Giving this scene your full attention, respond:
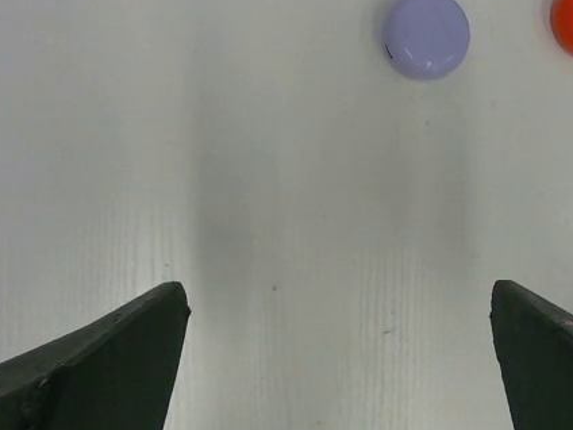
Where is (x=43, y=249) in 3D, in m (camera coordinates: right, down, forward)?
(-0.121, 0.017, 0.279)

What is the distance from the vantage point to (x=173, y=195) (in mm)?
285

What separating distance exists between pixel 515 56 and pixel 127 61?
222 mm

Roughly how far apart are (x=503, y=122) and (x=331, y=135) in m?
0.105

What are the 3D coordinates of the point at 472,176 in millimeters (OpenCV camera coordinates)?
(109, -23, 301)

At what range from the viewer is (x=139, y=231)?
0.929 ft

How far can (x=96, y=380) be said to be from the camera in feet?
0.322

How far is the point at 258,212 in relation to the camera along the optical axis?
289mm

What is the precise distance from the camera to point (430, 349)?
295mm

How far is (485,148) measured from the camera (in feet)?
0.993

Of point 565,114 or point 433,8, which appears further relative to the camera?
point 565,114

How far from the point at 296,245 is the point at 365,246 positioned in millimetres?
39

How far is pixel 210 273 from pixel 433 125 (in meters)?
0.151

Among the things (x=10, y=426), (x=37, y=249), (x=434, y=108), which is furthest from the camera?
(x=434, y=108)

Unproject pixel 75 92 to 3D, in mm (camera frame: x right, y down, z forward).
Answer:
(-107, -63, 283)

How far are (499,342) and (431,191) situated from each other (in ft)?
0.564

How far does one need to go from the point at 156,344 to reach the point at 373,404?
197 mm

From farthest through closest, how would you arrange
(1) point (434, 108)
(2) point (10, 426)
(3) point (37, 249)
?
1. (1) point (434, 108)
2. (3) point (37, 249)
3. (2) point (10, 426)

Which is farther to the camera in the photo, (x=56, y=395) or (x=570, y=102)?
(x=570, y=102)

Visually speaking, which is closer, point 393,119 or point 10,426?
point 10,426

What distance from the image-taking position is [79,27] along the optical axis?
0.933ft

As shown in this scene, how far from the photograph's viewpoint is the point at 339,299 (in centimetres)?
29.2

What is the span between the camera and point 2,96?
280 millimetres
